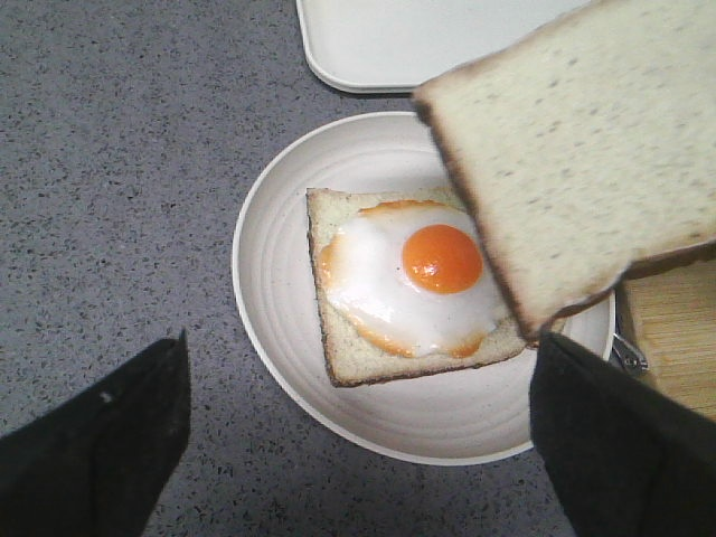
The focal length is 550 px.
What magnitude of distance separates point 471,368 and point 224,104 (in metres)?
0.22

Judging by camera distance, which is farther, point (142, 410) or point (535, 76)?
point (535, 76)

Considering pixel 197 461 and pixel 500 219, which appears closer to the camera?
pixel 500 219

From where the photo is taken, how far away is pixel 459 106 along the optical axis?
0.18 metres

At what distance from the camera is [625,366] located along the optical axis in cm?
29.5

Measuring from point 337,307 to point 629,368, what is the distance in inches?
6.32

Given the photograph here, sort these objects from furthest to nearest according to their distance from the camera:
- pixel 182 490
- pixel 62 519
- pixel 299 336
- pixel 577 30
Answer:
pixel 299 336
pixel 182 490
pixel 577 30
pixel 62 519

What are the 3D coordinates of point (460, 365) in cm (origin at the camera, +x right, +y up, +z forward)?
(5.0, -6.0, 27.0)

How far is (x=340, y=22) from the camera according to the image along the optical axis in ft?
1.32

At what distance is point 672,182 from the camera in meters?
0.16

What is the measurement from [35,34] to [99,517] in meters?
0.37

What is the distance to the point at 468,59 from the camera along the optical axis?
1.330 feet

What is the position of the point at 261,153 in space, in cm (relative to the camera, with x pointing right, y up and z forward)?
(-5.9, 5.5, 33.4)

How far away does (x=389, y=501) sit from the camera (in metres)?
0.25

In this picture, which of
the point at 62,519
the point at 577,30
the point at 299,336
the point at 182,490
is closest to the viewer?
the point at 62,519

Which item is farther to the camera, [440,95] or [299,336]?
[299,336]

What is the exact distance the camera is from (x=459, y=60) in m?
0.40

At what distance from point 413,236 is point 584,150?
0.421ft

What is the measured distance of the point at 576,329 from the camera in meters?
0.29

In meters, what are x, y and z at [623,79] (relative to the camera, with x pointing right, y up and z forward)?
(0.083, 0.051, 0.172)

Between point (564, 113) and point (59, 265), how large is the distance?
24.5 centimetres

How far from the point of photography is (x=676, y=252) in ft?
0.52
